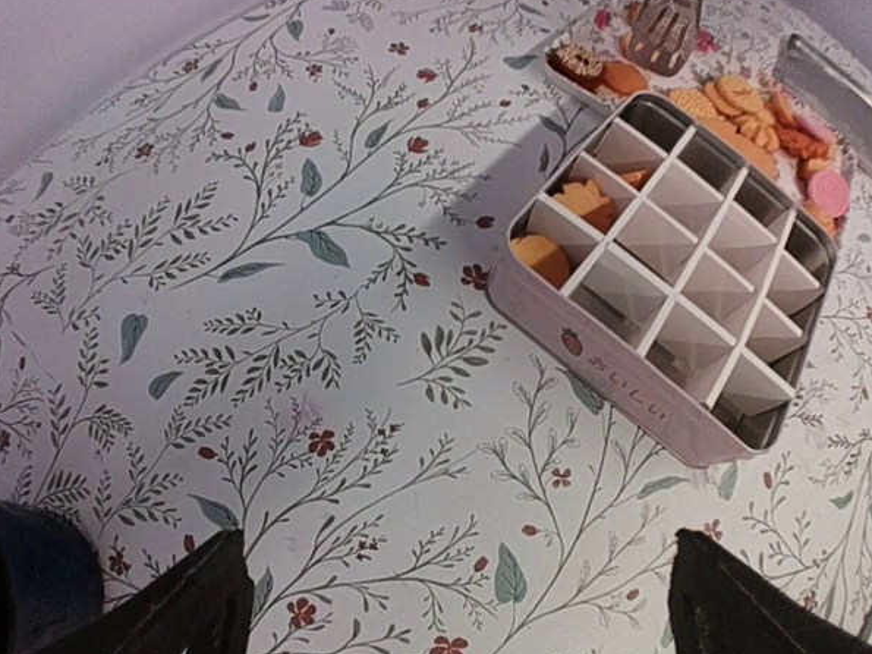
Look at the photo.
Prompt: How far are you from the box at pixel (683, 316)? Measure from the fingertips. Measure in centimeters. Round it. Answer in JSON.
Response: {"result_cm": 20}

